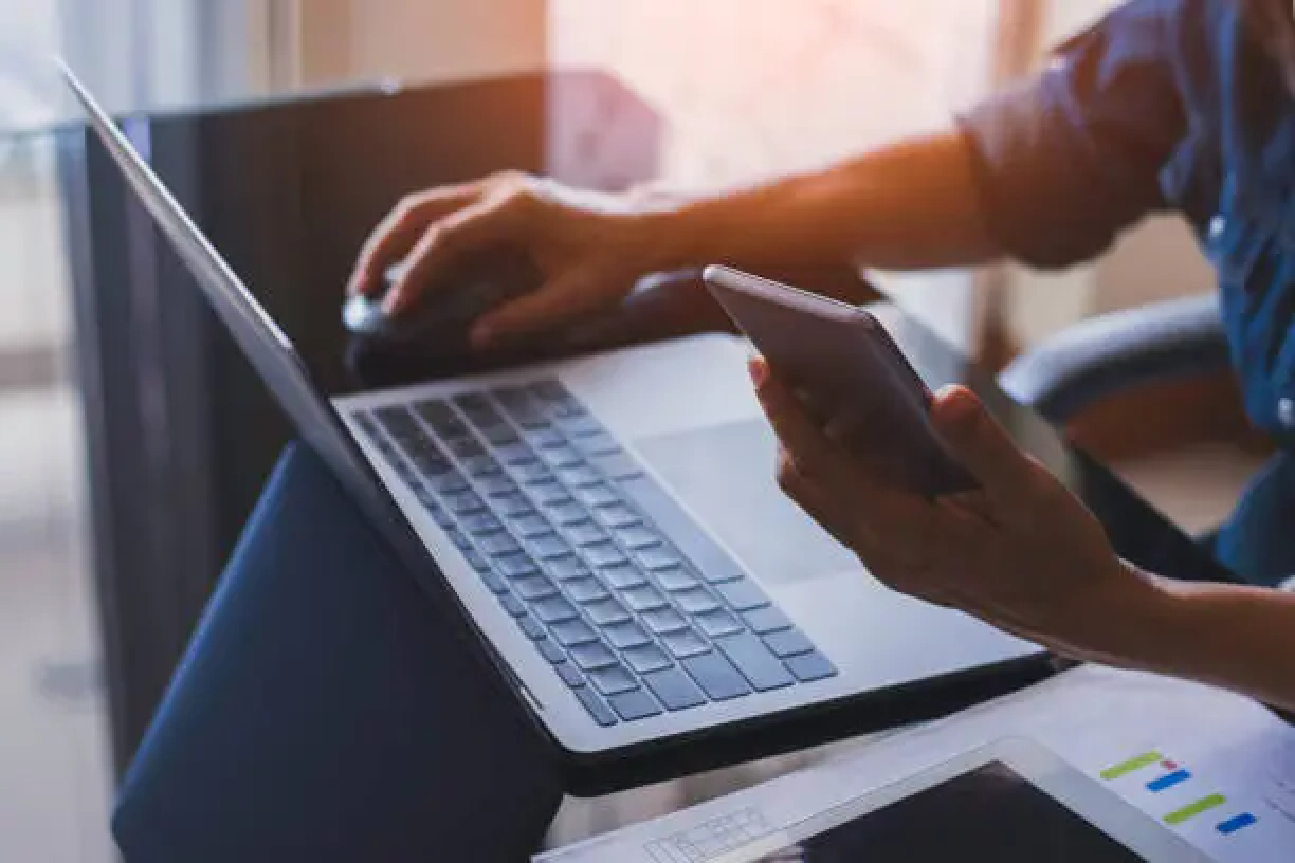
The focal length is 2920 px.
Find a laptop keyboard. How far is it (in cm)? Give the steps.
Position in the image: (593, 553)
Opposite edges: (411, 405), (779, 688)
Size in the image = √((779 - 411)² + (688 - 405)²) = 464 px
Actual size ≈ 20.9 cm
Depth = focal length · actual size / size in the image = 2920 · 20.9 / 464 = 131.5 cm
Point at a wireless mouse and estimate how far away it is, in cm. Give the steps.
Position in the image: (443, 301)
Opposite edges: (348, 331), (538, 273)
Size in the image = √((538 - 348)² + (331 - 273)²) = 199 px
Actual size ≈ 10.3 cm
Depth = focal length · actual size / size in the image = 2920 · 10.3 / 199 = 151.1 cm
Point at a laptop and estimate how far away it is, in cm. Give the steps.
Position in the image: (606, 525)
Opposite edges: (64, 68), (1012, 660)
Size in the image = √((1012 - 64)² + (660 - 68)²) = 1118 px
Actual size ≈ 50.2 cm
Depth = focal length · actual size / size in the image = 2920 · 50.2 / 1118 = 131.1 cm
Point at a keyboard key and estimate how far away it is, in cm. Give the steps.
Position in the image: (680, 529)
Opposite edges: (625, 481), (731, 578)
Size in the image = √((731 - 625)² + (578 - 481)²) = 144 px
Actual size ≈ 6.6 cm
Depth = focal length · actual size / size in the image = 2920 · 6.6 / 144 = 133.8 cm
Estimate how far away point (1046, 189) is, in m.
1.652
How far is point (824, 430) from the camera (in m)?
1.192
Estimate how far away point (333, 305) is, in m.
1.529
